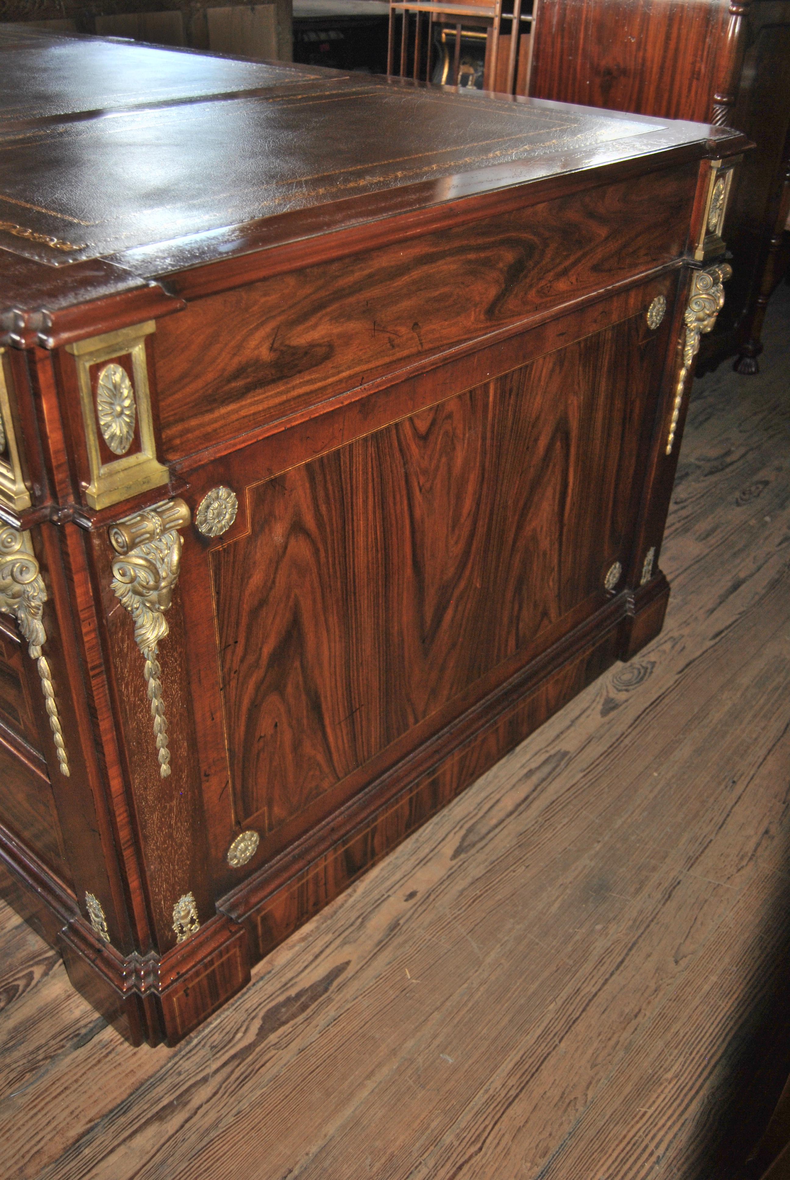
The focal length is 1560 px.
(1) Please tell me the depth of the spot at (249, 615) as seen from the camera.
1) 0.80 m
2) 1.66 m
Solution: 2)
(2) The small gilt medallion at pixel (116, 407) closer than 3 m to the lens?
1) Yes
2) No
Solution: 1)
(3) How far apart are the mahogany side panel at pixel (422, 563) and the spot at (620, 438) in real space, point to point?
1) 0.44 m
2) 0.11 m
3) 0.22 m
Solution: 1)
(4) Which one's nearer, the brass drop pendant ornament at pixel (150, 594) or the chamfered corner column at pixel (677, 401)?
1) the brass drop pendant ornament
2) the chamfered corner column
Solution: 1)
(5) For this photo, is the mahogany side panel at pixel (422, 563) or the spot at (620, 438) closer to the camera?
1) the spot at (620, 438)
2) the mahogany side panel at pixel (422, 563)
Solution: 2)
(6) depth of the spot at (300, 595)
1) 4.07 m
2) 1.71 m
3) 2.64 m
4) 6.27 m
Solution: 2)
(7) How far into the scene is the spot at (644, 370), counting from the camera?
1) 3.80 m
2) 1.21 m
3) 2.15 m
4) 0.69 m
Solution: 3)
